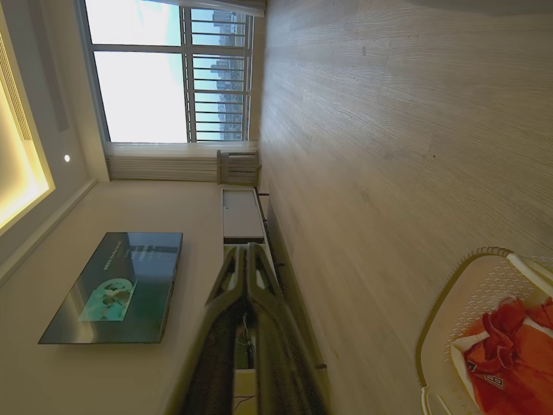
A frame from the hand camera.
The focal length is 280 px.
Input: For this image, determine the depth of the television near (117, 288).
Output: Its depth is about 212.0cm.
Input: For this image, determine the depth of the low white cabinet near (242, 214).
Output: Its depth is about 244.7cm.
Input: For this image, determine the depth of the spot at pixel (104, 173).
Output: Its depth is about 402.3cm.
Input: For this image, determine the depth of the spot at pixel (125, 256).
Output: Its depth is about 244.2cm.
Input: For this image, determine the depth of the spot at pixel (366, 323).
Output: Its depth is about 106.1cm.
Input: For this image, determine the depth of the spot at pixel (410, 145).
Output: Its depth is about 79.9cm.
